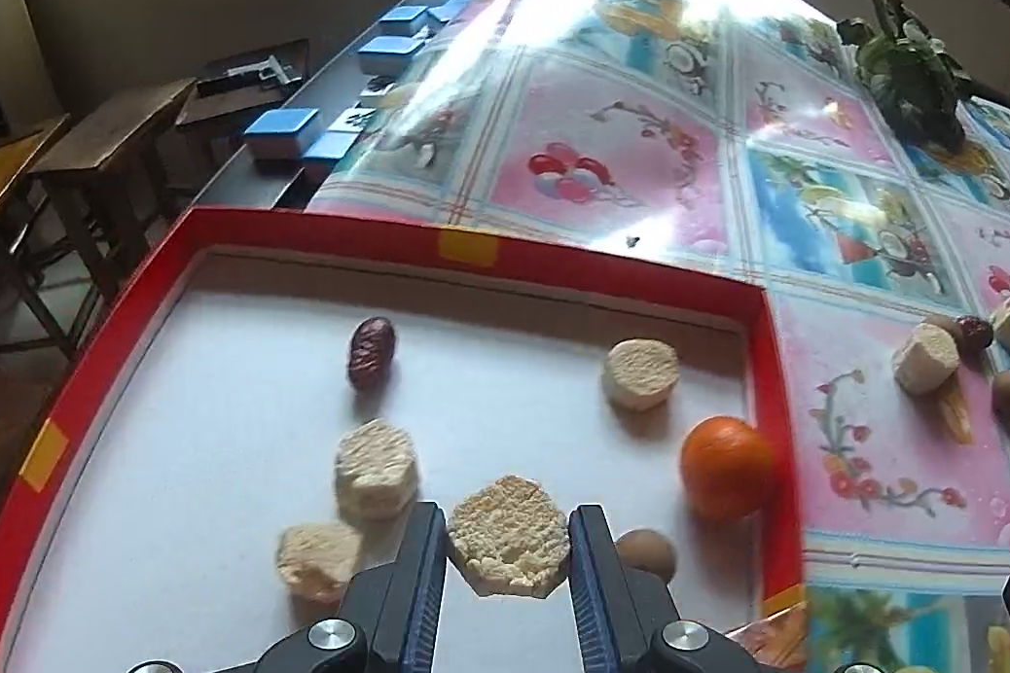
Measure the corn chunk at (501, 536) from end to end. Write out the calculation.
Real size ≈ 2.3 cm
Endpoints: (449, 536), (568, 536)
Apparent size = 568 - 449 = 119 px
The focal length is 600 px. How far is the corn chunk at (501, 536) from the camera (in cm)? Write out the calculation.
Depth = focal length * real size / apparent size = 600 * 2.3 / 119 = 11.6 cm
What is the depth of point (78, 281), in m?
1.353
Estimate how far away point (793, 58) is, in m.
0.426
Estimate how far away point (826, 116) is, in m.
0.394
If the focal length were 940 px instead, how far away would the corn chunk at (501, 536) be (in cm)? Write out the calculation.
Depth = focal length * real size / apparent size = 940 * 2.3 / 119 = 18.2 cm
